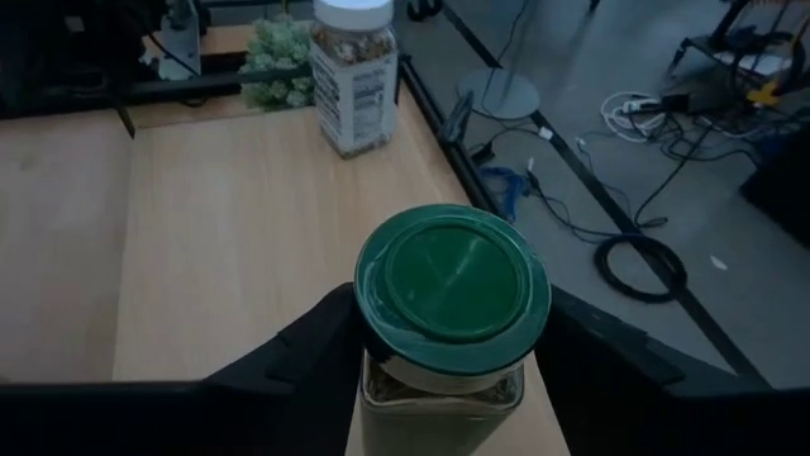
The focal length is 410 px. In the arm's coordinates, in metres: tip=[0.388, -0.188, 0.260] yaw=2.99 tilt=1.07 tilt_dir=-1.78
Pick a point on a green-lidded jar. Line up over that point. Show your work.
Green-lidded jar: pixel (449, 304)
Where the gripper would land: (447, 299)
Offset right in the picture ≈ -0.003 m
Offset up in the picture ≈ -0.012 m
Picture right, in the arm's axes = (cos(yaw), sin(yaw)) = (cos(2.99), sin(2.99)) = (-0.989, 0.151)
Picture up, in the arm's axes = (-sin(yaw), cos(yaw)) = (-0.151, -0.989)
Move = offset right × picture right + offset up × picture up = -0.003 × (-0.989, 0.151) + (-0.012) × (-0.151, -0.989) = (0.005, 0.011) m
Target = tip + move = (0.388, -0.188) + (0.005, 0.011) = (0.393, -0.177) m
Distance to move = √(0.005² + 0.011²) = 0.012 m
Lined up to begin with (within 0.02 m)? 0.012 < 0.02, so yes
